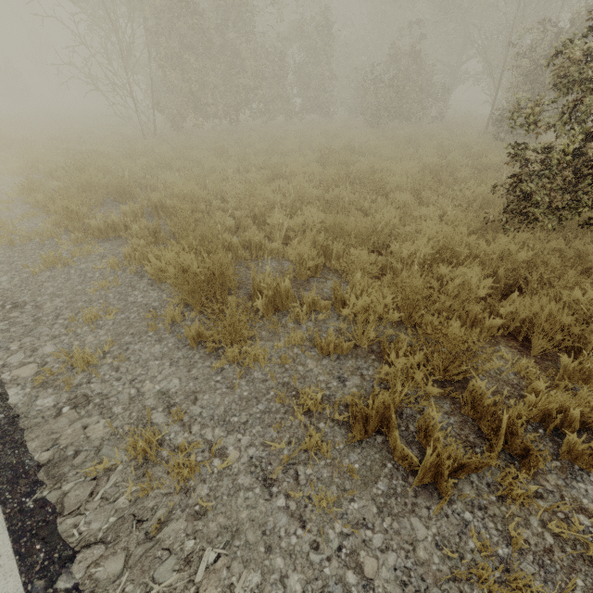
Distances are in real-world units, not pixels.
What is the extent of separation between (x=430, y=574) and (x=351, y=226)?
3.80 metres

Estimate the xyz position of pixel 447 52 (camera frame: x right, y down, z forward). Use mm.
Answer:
(11188, -18141, 22031)

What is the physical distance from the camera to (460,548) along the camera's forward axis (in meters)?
1.62

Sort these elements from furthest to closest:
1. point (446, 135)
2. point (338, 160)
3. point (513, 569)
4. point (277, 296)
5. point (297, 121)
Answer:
point (297, 121) > point (446, 135) > point (338, 160) > point (277, 296) > point (513, 569)

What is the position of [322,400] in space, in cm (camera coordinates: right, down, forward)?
(21, 84, 239)

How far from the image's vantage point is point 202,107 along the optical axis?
13.9 meters

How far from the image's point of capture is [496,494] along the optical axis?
1835 mm

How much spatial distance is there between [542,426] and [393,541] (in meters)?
1.46

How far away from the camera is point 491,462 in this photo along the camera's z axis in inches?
65.1

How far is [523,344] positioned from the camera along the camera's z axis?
10.2 ft

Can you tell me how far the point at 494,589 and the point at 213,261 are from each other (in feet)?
9.92

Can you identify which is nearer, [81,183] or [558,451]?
[558,451]

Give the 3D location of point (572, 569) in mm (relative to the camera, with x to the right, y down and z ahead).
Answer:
(1440, 1425, 1549)

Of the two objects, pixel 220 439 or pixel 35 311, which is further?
pixel 35 311

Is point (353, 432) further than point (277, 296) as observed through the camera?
No

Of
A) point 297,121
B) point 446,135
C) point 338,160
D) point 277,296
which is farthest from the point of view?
point 297,121

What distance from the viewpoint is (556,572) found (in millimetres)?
1540

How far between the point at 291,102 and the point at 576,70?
15.8 m

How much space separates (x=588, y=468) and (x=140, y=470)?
9.61 feet

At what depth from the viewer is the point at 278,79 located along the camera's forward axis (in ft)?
51.2

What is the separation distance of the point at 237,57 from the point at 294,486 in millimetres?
17541

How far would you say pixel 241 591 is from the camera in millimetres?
1476

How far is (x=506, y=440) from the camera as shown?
2.12 meters
